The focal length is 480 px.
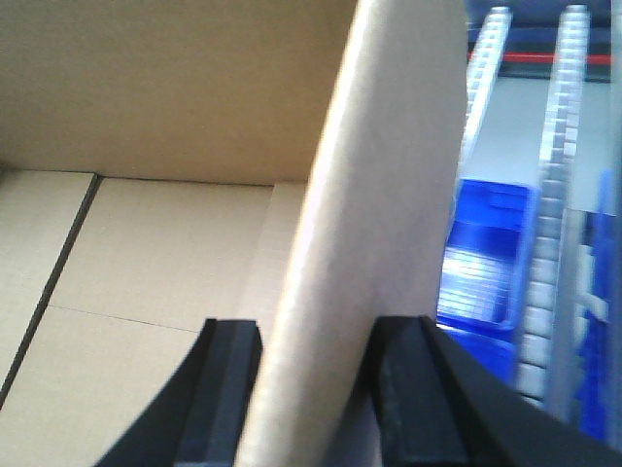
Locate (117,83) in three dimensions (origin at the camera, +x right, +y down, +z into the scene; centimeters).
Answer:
(-11.1, -7.7, 27.7)

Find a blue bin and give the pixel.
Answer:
(481, 253)

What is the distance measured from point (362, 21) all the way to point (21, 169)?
1.406ft

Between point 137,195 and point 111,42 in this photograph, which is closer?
point 111,42

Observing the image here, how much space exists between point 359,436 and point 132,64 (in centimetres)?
22.2

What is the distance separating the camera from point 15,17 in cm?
23.2

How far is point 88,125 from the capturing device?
1.099 feet

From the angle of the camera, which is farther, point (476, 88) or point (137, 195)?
point (476, 88)

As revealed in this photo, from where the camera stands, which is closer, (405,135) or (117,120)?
(405,135)

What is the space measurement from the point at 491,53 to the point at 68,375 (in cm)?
76.9

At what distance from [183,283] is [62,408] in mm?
117

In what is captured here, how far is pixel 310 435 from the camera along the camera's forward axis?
82 millimetres

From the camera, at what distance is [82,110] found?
1.043 feet

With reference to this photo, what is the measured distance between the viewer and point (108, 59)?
0.256 metres

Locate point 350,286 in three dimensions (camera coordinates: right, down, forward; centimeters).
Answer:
(0.8, 1.4, 9.6)

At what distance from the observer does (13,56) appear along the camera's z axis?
0.878 ft

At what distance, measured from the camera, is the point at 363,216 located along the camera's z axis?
0.104m

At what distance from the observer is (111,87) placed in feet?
0.926
